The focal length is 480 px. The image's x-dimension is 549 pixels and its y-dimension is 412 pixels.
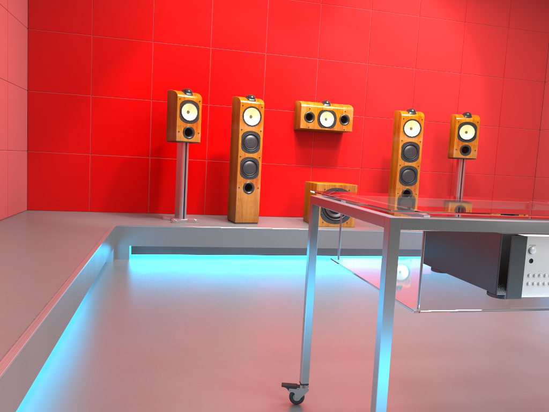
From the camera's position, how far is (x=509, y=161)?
197 inches

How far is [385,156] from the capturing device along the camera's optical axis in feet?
15.4

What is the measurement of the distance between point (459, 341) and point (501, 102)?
355 centimetres

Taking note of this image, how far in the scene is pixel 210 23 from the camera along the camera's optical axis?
4213 mm

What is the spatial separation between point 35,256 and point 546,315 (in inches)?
108

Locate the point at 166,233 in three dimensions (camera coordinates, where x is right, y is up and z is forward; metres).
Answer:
(-0.80, -0.20, 3.54)

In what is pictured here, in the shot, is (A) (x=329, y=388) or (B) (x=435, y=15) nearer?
(A) (x=329, y=388)

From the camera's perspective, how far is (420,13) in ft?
15.2

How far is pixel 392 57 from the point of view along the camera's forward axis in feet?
15.1

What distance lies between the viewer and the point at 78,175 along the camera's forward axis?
410 cm

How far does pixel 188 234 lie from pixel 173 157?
977 mm

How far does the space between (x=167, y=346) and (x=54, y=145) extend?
9.08 ft

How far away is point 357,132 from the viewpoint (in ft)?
15.1

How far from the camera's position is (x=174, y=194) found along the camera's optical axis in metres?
4.30

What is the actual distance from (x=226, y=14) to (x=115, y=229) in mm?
2166

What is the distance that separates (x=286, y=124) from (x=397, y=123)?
1008mm

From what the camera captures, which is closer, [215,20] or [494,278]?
[494,278]

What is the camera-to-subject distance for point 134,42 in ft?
13.4

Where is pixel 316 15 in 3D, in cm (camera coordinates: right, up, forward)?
(39, 177, 441)

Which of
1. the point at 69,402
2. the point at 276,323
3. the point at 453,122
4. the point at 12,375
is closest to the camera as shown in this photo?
the point at 12,375

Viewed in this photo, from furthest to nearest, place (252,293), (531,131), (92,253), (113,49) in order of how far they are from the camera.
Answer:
(531,131), (113,49), (252,293), (92,253)

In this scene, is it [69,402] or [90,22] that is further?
[90,22]

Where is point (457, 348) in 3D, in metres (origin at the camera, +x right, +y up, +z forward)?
(0.80, -0.62, 2.09)
